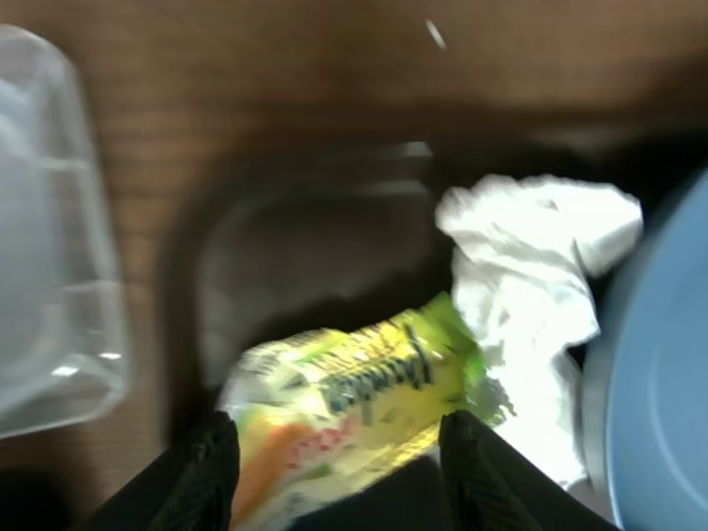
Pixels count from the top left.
Question: Side of the blue plate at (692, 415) with respect to the end effector: left or right? Reply in plain English.
Answer: Easy: right.

Question: Which way is the tissue from the gripper, left or right? Reply in plain English.
Answer: Pretty sure it's right.

Question: would 7.8cm of forward travel leave the gripper short of the tissue
Answer: no

Question: How far must the end effector move forward until its tips are level with the blue plate? Round it. Reply in plain English.
Answer: Around 6cm forward.

